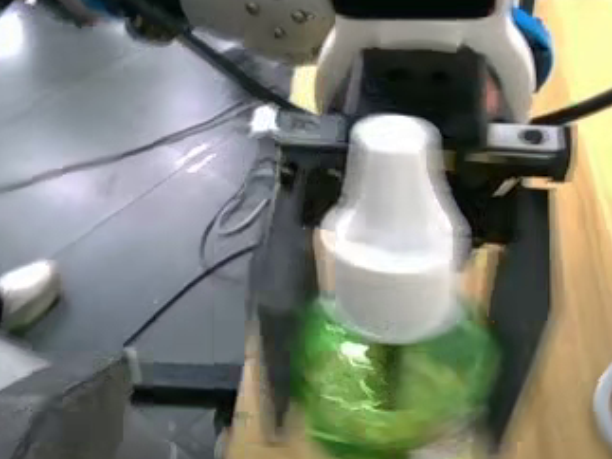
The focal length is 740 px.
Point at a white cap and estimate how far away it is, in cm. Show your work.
Location: (396, 234)
Edge pixels: (394, 116), (394, 342)
Span in the image = 342 - 116 = 226 px
Real span ~ 4.1 cm
Distance = focal length * real span / span in the image = 740 * 4.1 / 226 = 13.4 cm
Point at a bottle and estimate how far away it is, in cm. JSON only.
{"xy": [396, 357], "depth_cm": 14.4}
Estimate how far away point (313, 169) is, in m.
0.189
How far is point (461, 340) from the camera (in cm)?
14.8
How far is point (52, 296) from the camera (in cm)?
124.6
